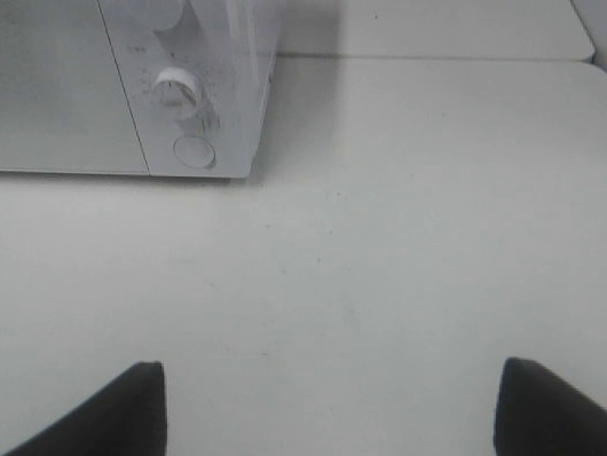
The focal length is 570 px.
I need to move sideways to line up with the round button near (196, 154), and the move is 113 mm to the left.
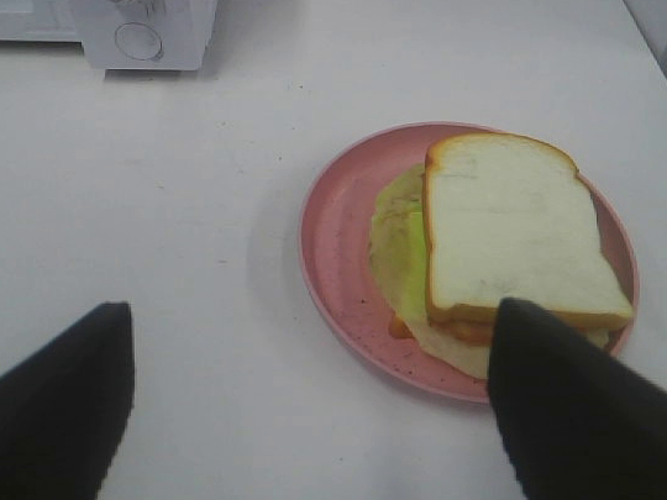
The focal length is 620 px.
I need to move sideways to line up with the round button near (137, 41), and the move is 130 mm to the left.
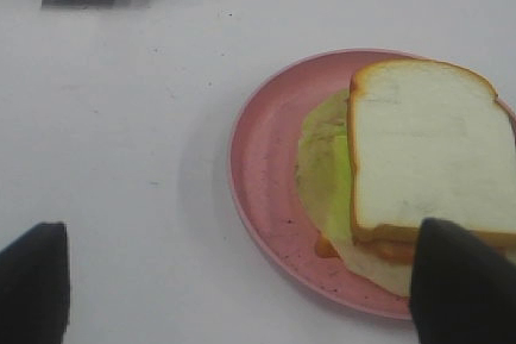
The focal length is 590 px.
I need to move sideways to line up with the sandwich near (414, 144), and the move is 114 mm to the right.
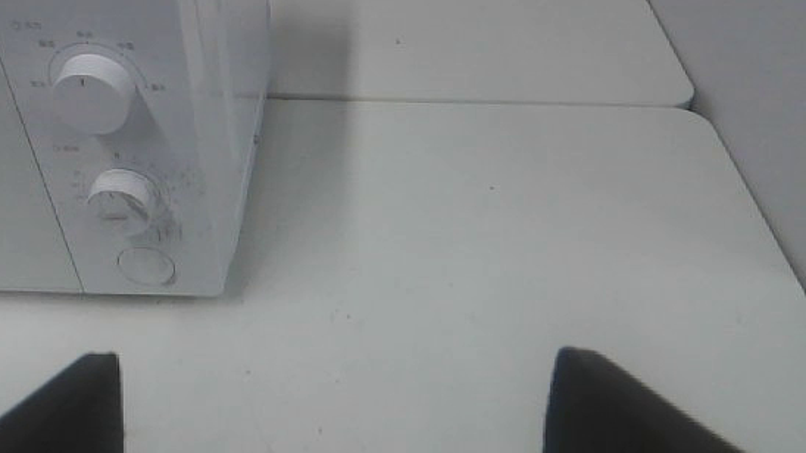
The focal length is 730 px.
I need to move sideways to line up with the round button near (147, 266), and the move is 112 mm to the left.
